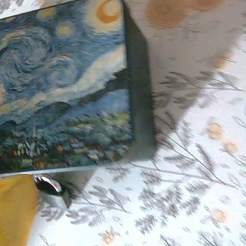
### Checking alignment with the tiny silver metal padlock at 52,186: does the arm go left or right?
left

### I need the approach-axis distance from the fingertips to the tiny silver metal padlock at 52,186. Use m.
0.101

